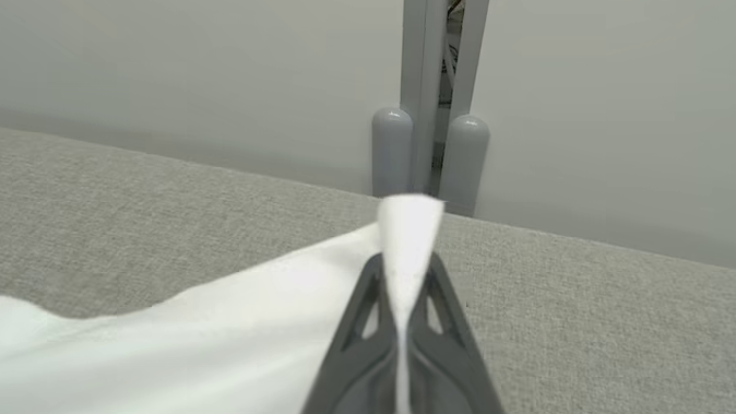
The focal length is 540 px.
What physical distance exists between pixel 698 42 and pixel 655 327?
0.29 meters

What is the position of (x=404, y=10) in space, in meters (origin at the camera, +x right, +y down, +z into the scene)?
(0.030, -0.160, 0.442)

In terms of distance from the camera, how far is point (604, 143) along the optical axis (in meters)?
0.48

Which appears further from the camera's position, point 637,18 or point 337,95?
point 337,95

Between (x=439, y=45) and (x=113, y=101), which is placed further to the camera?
(x=113, y=101)

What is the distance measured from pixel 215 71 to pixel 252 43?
0.06 metres

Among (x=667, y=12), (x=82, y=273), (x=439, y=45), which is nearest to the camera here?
(x=82, y=273)

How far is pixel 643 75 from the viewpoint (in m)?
0.42

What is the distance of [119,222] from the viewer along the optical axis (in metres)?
0.24

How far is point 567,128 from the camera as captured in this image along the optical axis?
0.48m

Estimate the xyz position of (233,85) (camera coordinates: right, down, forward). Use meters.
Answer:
(-0.133, -0.120, 0.545)

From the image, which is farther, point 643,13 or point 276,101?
point 276,101

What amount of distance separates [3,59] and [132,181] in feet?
1.57

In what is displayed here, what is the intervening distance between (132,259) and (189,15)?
0.35 m

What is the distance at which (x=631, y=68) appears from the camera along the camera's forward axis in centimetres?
42.3

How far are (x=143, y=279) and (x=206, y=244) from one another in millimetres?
28

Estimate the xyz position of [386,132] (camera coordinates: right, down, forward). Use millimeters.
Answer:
(18, -72, 522)

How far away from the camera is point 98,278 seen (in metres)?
0.21

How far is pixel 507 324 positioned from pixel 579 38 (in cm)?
30.9

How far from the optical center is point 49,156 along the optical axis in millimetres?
278

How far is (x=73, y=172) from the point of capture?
266 mm

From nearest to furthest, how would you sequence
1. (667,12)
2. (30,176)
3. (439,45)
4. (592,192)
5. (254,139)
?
(30,176)
(667,12)
(439,45)
(592,192)
(254,139)

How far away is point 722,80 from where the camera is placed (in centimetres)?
40.3
